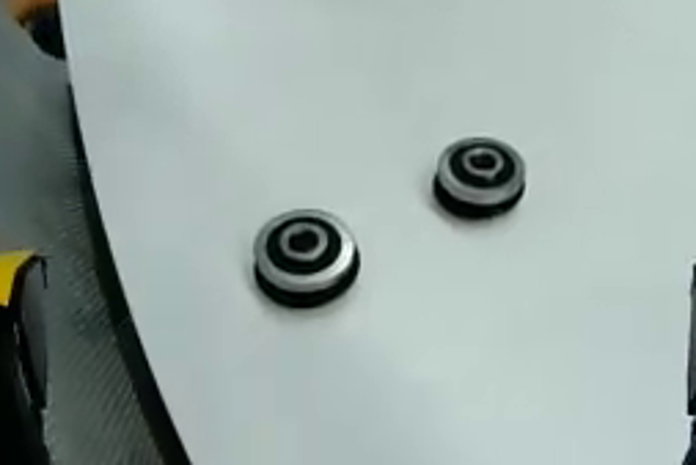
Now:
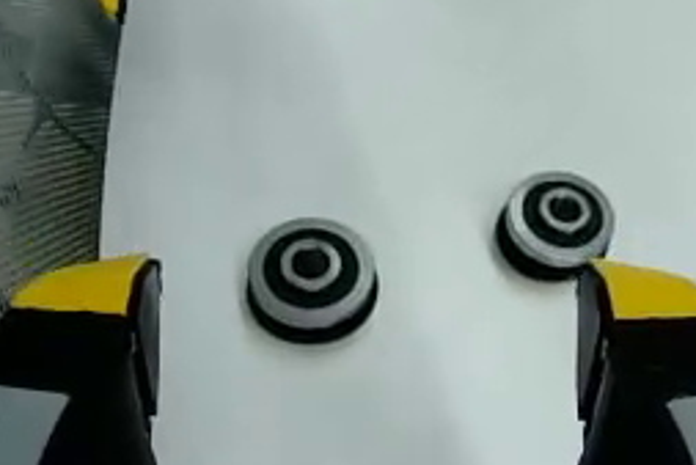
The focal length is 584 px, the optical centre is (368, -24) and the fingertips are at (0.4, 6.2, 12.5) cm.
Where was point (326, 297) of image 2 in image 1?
[320, 264]
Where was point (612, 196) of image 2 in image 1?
[517, 147]
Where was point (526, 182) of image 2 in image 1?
[449, 149]
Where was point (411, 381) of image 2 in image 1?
[400, 314]
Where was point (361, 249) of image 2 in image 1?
[340, 225]
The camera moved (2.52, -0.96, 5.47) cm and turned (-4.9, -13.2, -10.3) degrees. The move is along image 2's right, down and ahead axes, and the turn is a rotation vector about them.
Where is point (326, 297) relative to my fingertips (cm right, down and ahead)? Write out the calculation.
Match in image 1: (320, 264)
Lens distortion: too large to triangulate
Depth ≈ 16.6 cm
Right of the camera ≈ -1.3 cm
Down from the camera ≈ 10.2 cm
Offset = (right, down, depth) − fingertips = (-1.3, 10.2, 16.6) − (0.4, 6.2, 12.5) = (-1.7, 4.0, 4.1) cm
Between the fingers? no
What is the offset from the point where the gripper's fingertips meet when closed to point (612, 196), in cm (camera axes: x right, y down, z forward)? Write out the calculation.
Match in image 1: (517, 147)
Lens distortion: too large to triangulate
Depth ≈ 22.2 cm
Right of the camera ≈ 10.4 cm
Down from the camera ≈ 9.4 cm
Offset = (right, down, depth) − fingertips = (10.4, 9.4, 22.2) − (0.4, 6.2, 12.5) = (10.0, 3.2, 9.7) cm
Between the fingers? no
